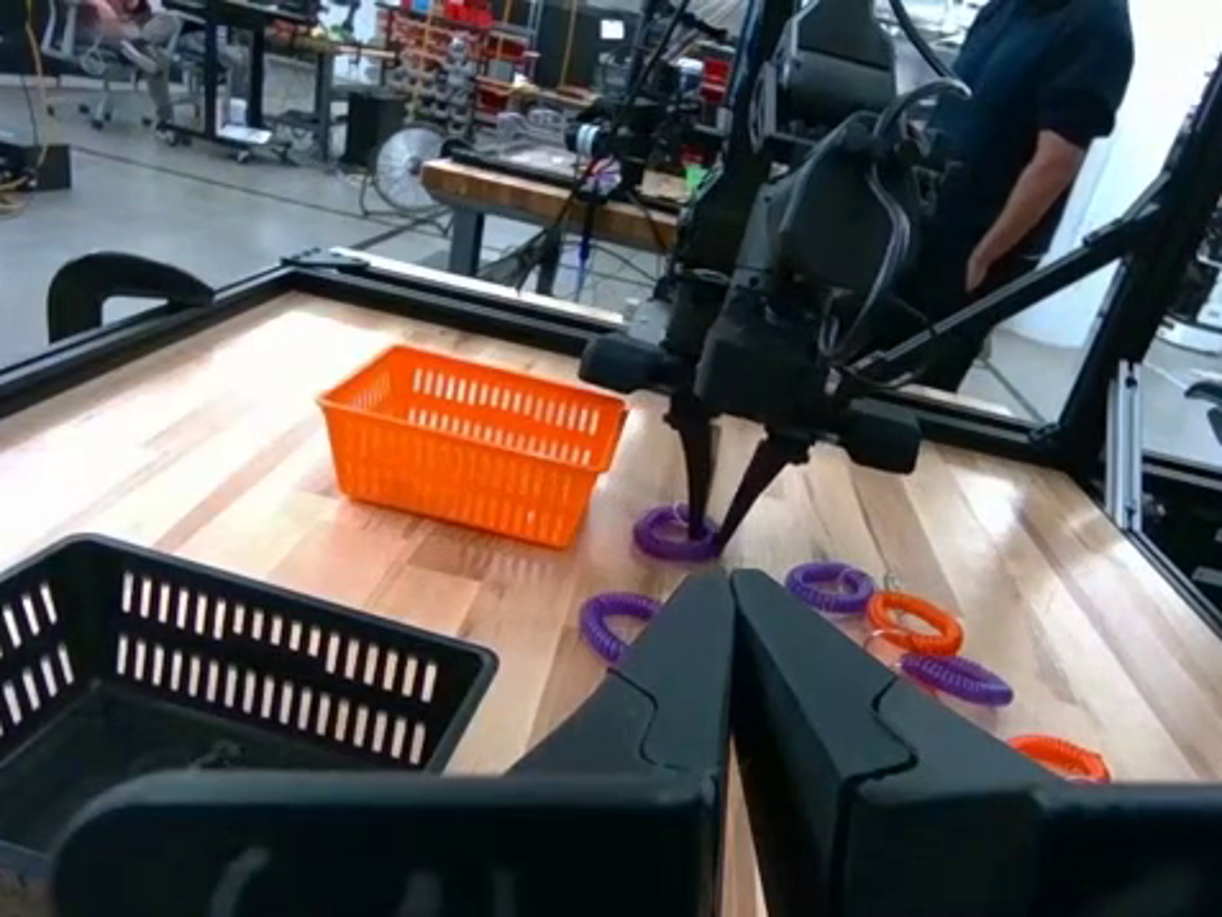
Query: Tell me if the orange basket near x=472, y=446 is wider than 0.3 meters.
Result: No
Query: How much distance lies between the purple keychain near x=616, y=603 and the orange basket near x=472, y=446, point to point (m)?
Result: 0.107
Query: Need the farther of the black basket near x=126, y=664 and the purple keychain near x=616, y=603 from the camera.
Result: purple keychain
